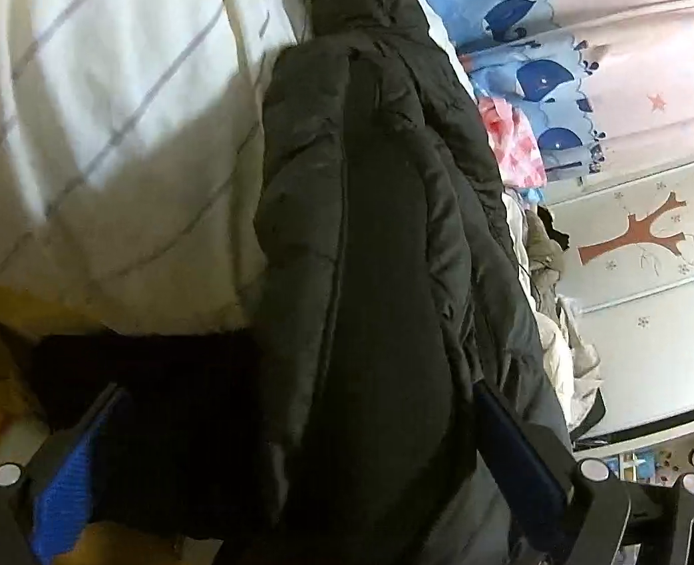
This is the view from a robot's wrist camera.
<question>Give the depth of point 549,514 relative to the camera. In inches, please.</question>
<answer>~2.8 inches</answer>
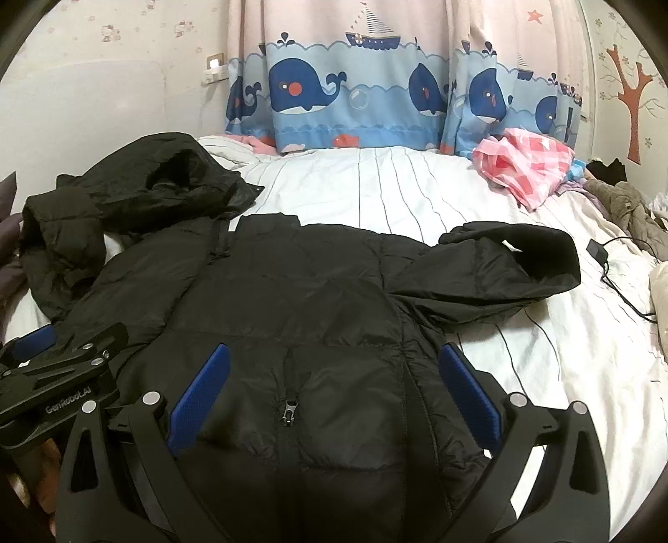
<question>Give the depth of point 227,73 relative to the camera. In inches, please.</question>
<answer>~31.9 inches</answer>
